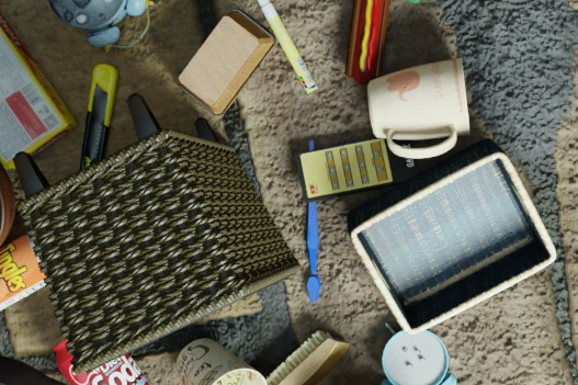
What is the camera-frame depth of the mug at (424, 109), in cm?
108.6
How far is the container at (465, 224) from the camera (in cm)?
110.0
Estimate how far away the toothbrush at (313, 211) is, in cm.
115.3
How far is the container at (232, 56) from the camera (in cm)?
111.5
